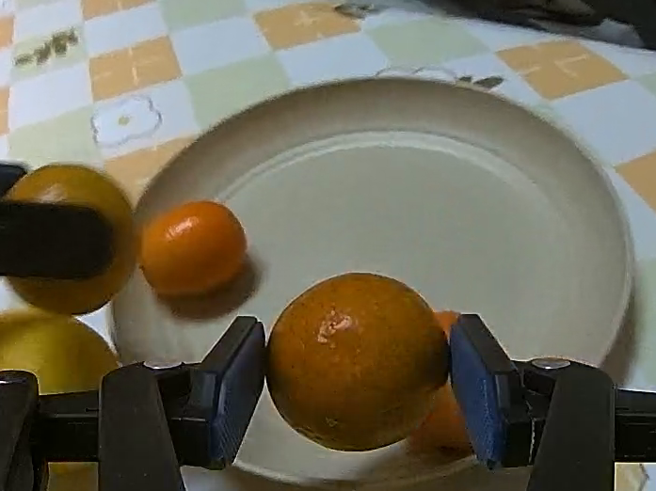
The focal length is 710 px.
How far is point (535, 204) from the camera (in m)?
0.28
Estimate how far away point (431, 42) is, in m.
0.40
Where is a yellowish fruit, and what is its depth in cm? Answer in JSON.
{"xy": [355, 371], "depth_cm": 12.8}
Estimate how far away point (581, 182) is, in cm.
27.3
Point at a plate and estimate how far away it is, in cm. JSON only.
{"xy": [455, 192], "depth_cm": 29.8}
